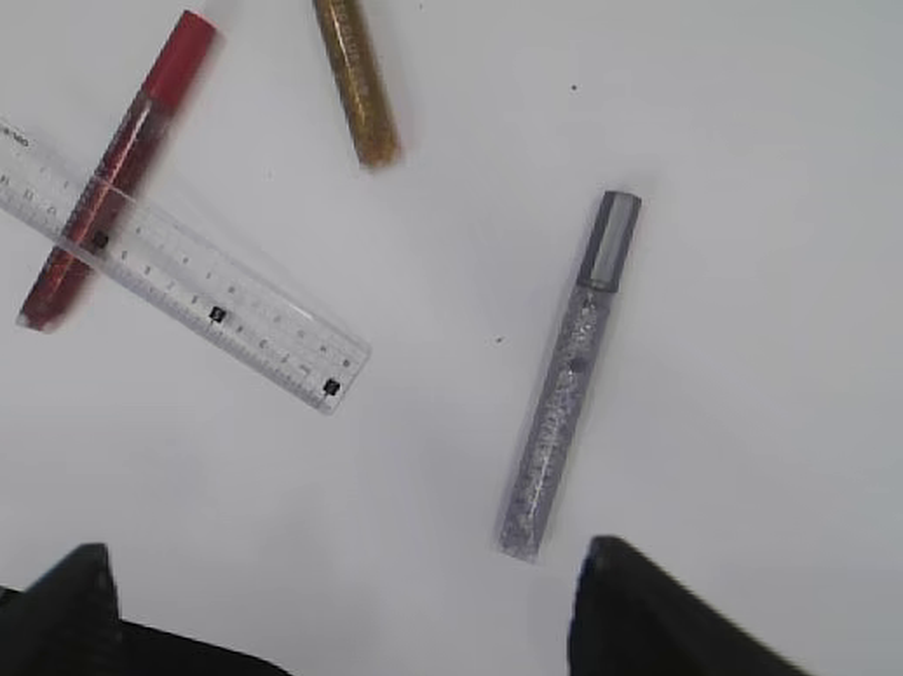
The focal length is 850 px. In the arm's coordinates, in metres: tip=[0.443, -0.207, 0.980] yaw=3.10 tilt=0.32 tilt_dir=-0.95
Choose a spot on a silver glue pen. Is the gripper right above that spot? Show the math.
Silver glue pen: at (567, 377)
Going straight down, the gripper lands at: (437, 364)
Gap right in the picture ≈ 0.045 m
Gap up in the picture ≈ -0.001 m
Picture right, in the arm's axes = (cos(yaw), sin(yaw)) = (cos(3.10), sin(3.10)) = (-0.999, 0.042)
Picture up, in the arm's axes = (-sin(yaw), cos(yaw)) = (-0.042, -0.999)
Move = gap right × picture right + gap up × picture up = 0.045 × (-0.999, 0.042) + (-0.001) × (-0.042, -0.999) = (-0.045, 0.003) m
Goal = tip + move = (0.443, -0.207) + (-0.045, 0.003) = (0.398, -0.204) m
Distance to move = √((-0.045)² + 0.003²) = 0.045 m
Lined up (within 0.02 m)? 0.045 ≥ 0.02, so no
